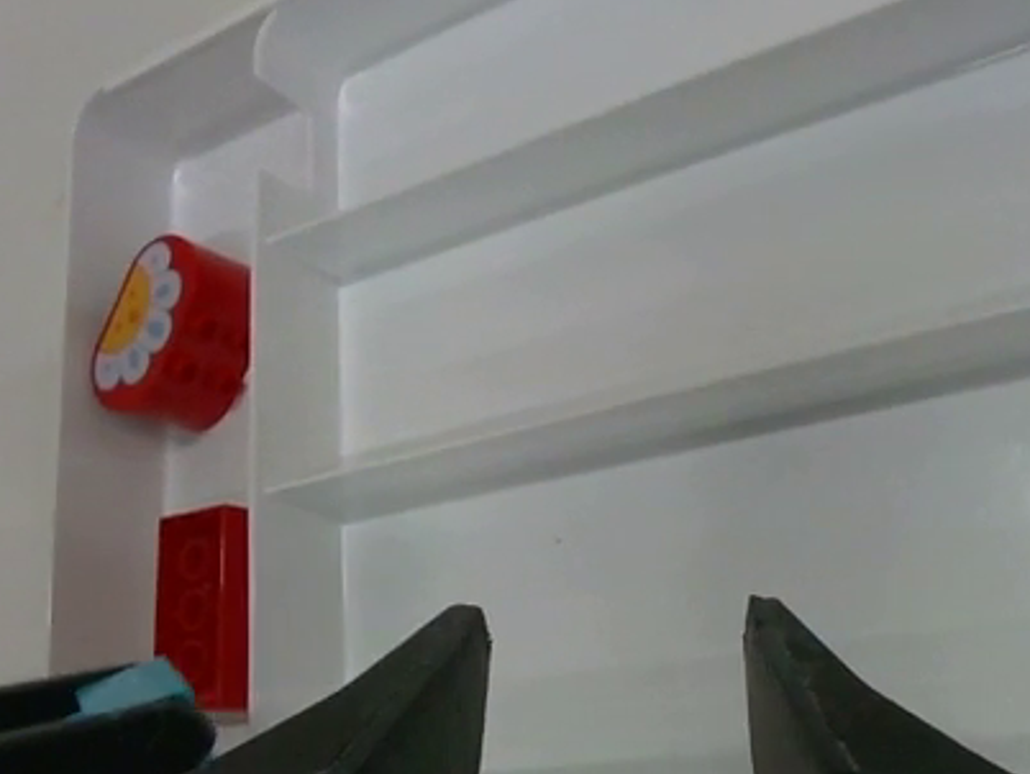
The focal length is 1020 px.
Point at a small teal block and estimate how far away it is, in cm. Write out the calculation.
Position in the image: (152, 680)
Edges: (78, 692), (182, 680)
Apparent size = sqrt((182 - 78)^2 + (692 - 680)^2) = 105 px
Real size: about 2.1 cm
Depth = focal length * real size / apparent size = 1020 * 2.1 / 105 = 20.4 cm
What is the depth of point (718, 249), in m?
0.275
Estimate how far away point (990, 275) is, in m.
0.240
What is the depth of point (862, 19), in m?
0.237
